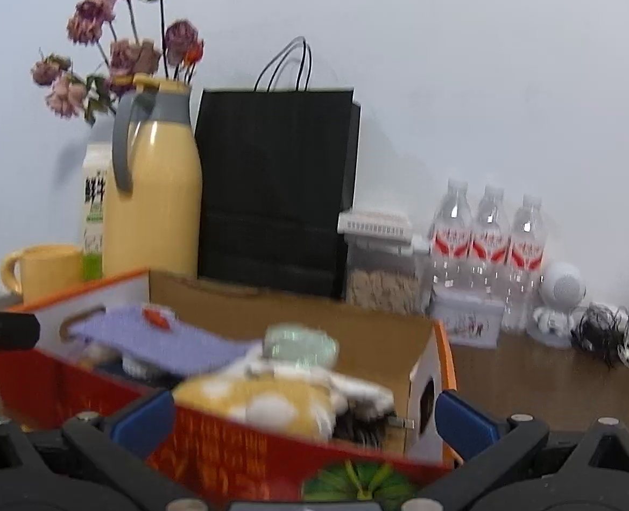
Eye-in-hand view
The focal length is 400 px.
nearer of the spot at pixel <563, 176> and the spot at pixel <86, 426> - the spot at pixel <86, 426>
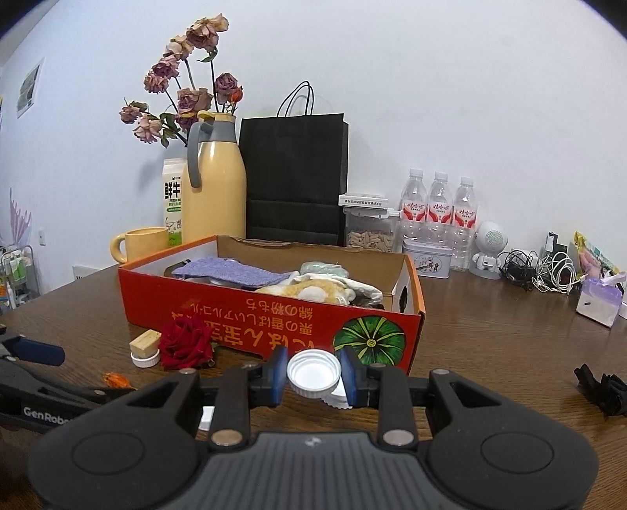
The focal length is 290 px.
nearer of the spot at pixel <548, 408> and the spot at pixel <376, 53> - the spot at pixel <548, 408>
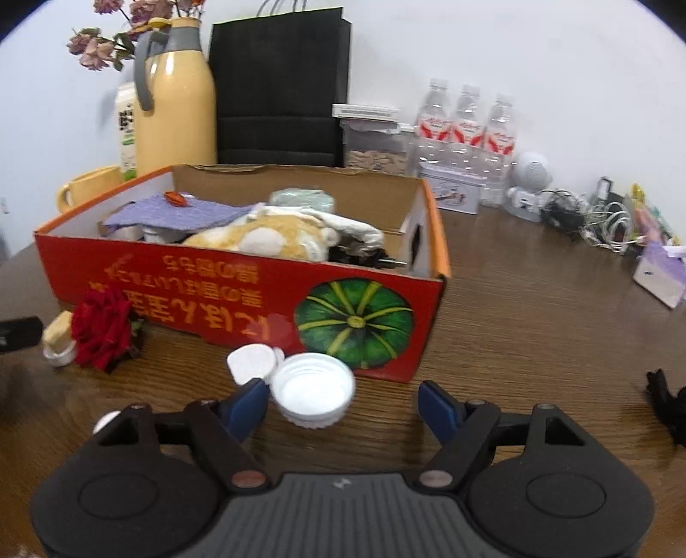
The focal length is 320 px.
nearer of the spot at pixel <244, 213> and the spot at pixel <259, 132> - the spot at pixel <244, 213>
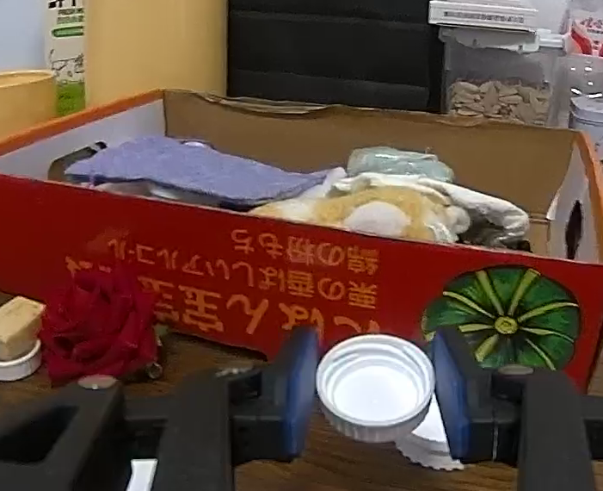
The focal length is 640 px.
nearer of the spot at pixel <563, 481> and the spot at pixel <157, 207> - the spot at pixel <563, 481>
